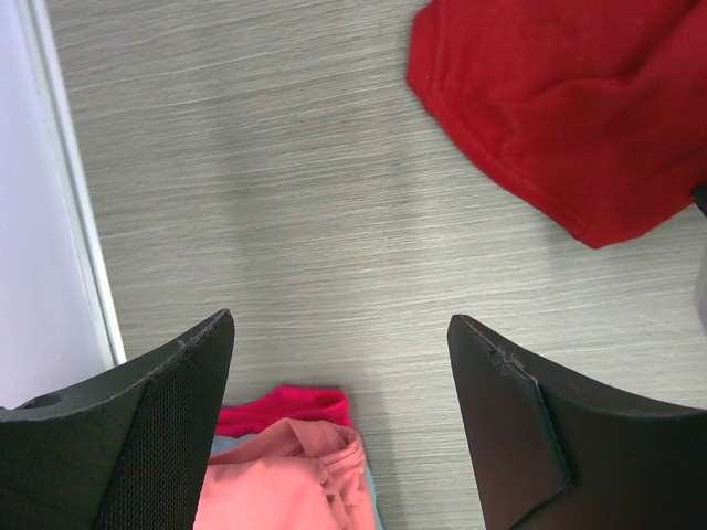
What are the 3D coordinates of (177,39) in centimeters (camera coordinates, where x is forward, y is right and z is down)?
(34.0, -14.0, -18.1)

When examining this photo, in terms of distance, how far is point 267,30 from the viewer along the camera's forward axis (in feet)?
1.085

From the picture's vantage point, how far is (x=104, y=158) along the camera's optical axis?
1.198 ft

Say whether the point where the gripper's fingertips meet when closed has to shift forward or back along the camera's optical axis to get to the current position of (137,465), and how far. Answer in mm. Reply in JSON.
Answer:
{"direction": "back", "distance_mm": 70}

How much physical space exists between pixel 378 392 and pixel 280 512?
12.0 cm

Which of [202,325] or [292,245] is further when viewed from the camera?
[292,245]

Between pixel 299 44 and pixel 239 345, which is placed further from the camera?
pixel 239 345

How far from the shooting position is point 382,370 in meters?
0.370

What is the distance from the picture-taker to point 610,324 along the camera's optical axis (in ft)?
1.115

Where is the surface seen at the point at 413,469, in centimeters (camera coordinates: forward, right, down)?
(38.3, 5.3, 18.0)

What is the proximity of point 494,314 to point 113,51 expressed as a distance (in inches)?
14.76

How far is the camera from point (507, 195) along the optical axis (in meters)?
0.332

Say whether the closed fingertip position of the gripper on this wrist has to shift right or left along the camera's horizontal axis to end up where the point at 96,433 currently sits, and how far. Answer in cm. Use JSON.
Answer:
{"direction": "left", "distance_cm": 3.7}

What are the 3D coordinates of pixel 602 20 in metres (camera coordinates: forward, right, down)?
(0.291, 0.168, -0.168)

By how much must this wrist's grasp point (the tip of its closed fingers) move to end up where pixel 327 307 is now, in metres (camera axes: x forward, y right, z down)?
(0.216, -0.019, 0.015)

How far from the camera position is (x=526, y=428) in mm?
86

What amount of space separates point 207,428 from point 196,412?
12mm

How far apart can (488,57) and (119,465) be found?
32.6cm

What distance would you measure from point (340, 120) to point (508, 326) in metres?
0.211

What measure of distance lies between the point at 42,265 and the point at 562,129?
0.445m

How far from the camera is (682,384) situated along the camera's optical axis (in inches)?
13.45

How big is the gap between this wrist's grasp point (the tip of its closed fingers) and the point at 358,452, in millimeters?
212

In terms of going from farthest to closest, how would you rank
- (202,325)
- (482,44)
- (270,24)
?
(270,24)
(482,44)
(202,325)

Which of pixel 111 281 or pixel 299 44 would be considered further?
pixel 111 281

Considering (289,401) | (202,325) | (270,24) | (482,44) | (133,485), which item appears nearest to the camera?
(133,485)

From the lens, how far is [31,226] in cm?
37.7

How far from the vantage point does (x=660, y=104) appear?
283 millimetres
